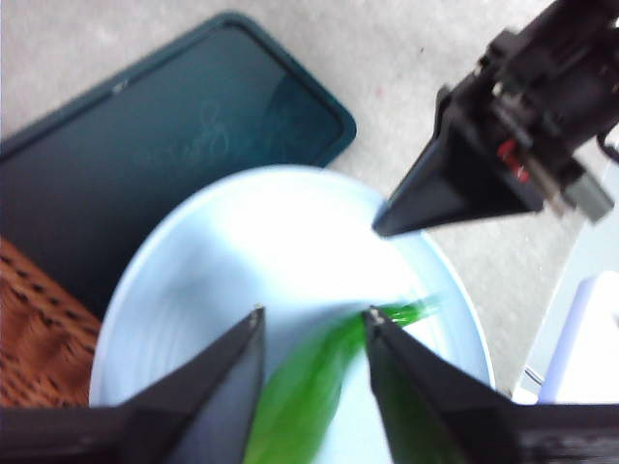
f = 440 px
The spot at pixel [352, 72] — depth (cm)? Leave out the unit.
43.1
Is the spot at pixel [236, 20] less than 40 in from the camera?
yes
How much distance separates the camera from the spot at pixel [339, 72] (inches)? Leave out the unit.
16.8
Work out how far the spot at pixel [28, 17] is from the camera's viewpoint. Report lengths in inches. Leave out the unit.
13.4
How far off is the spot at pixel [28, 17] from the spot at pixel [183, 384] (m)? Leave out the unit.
0.378
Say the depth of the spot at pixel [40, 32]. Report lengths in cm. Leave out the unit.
33.9
